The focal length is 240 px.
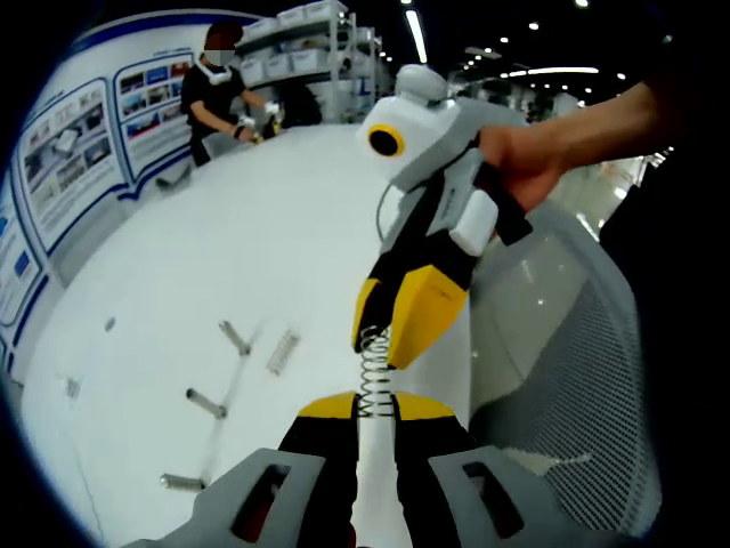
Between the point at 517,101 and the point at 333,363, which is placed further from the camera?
the point at 517,101

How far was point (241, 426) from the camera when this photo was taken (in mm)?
185

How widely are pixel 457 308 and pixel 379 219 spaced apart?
34.3 centimetres

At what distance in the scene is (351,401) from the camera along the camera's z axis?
0.094m

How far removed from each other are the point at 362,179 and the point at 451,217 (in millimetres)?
523

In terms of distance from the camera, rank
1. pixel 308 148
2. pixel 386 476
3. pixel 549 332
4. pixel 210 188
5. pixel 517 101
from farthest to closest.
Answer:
pixel 517 101 → pixel 308 148 → pixel 210 188 → pixel 549 332 → pixel 386 476

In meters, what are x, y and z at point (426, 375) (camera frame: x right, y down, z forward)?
(0.058, 0.098, 0.231)

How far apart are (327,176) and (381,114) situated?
527 mm

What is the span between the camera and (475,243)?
0.113 m

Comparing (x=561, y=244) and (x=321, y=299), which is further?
(x=321, y=299)

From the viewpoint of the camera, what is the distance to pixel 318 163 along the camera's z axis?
2.329ft

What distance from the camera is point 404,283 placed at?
12.1 centimetres

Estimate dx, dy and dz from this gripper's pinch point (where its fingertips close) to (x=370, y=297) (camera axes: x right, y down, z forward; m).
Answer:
(-0.003, -0.048, 0.030)

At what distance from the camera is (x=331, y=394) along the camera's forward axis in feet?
0.711

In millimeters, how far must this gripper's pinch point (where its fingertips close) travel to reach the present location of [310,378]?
137

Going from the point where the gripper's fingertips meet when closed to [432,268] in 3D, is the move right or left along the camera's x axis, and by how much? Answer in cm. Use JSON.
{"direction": "right", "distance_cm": 2.6}

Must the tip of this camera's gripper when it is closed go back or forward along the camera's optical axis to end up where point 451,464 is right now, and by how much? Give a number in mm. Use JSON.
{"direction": "back", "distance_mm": 66}

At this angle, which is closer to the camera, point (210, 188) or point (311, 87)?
point (210, 188)

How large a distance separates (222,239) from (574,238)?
55.4 centimetres

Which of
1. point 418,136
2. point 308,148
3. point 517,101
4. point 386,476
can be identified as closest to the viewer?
point 418,136

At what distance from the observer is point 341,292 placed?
313 mm

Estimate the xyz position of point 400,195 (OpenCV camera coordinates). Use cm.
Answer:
(7.0, -18.7, 51.4)

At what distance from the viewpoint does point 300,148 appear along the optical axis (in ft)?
2.903

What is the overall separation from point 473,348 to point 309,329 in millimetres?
196

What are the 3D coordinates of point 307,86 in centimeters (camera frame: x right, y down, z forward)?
(-58.0, -180.6, 167.6)

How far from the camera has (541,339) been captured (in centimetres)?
19.9

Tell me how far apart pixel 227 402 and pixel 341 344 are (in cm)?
14.6
